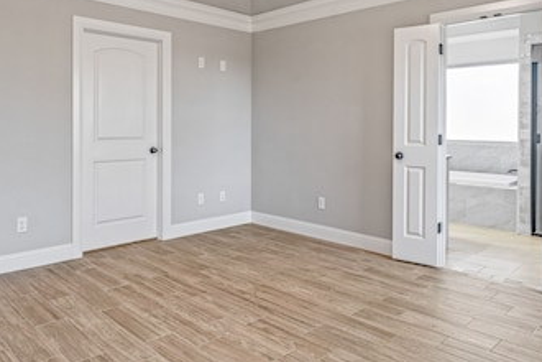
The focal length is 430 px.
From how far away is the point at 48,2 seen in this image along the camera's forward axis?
12.2 ft

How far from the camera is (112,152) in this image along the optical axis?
4437 mm

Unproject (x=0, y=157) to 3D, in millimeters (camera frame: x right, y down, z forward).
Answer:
(-2300, -216, 3598)

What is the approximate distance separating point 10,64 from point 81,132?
864 mm

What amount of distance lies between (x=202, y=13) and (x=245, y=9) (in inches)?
22.9

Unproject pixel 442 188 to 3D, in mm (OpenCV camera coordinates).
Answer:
(1525, 45, 3924)

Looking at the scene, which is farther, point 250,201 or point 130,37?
point 250,201

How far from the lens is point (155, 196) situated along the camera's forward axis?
481 centimetres

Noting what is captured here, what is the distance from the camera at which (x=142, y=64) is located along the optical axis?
456 centimetres

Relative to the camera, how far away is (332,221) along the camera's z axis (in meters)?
4.80

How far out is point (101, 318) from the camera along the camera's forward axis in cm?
291

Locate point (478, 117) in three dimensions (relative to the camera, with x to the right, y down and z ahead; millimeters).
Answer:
(3325, -1050, 6967)

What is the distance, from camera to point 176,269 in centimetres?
391

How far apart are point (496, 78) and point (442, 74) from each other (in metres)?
3.65

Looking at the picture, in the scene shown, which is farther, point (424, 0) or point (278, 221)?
point (278, 221)

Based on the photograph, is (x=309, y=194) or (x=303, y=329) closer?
(x=303, y=329)

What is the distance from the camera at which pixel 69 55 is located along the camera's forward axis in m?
3.90

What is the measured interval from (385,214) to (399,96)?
46.4 inches

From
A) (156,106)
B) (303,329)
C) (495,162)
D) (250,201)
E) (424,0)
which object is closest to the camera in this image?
(303,329)

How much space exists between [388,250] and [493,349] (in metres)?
1.80

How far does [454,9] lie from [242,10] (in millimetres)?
2529

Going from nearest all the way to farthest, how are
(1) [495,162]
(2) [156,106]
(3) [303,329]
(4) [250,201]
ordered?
1. (3) [303,329]
2. (2) [156,106]
3. (4) [250,201]
4. (1) [495,162]

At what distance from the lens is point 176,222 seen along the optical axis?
493cm
